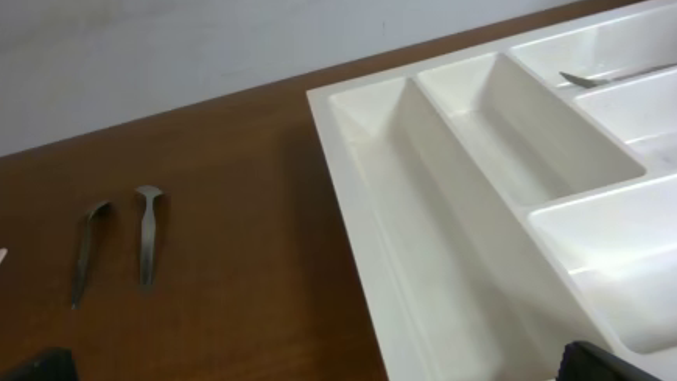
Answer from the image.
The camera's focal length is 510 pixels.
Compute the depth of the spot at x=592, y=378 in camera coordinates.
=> 8.5 cm
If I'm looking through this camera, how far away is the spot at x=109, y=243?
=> 41.8 cm
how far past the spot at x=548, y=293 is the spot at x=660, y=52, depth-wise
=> 21.8 cm
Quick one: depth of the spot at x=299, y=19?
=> 58.4 cm
